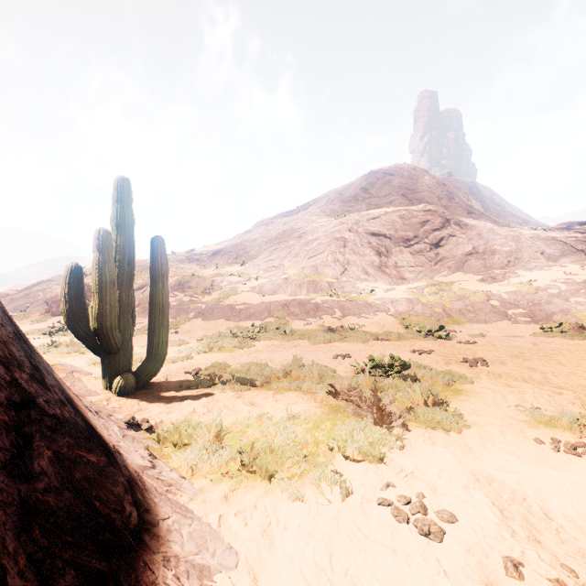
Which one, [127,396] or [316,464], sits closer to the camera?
[316,464]

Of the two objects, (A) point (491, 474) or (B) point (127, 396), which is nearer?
(A) point (491, 474)

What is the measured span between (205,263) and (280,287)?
733 inches

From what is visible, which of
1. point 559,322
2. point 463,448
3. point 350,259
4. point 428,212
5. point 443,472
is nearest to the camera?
point 443,472

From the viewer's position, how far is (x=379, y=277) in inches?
896

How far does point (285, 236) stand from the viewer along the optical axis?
35344 mm

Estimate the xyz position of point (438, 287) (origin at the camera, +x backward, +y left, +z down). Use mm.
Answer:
(-18125, -8978, -312)

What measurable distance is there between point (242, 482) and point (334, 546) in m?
1.01

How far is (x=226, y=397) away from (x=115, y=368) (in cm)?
214

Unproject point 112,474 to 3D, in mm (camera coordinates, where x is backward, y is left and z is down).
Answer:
(-1932, 1192, 1198)

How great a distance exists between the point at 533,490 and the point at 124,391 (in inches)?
223

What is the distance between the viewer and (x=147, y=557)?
4.92 ft

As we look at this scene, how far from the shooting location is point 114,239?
5.45 m

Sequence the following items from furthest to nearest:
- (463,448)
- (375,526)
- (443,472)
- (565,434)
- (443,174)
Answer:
(443,174), (565,434), (463,448), (443,472), (375,526)

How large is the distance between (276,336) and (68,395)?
443 inches

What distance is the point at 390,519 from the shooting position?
2.24 m

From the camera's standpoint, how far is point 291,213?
5053cm

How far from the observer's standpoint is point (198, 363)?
8.27m

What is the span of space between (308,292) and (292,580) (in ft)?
61.5

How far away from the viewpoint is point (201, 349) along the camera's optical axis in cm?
1000

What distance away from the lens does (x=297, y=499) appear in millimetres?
2477

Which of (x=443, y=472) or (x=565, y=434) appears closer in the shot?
(x=443, y=472)

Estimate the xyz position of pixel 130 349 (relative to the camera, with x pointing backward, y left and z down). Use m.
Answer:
(-5.49, 3.04, 1.05)
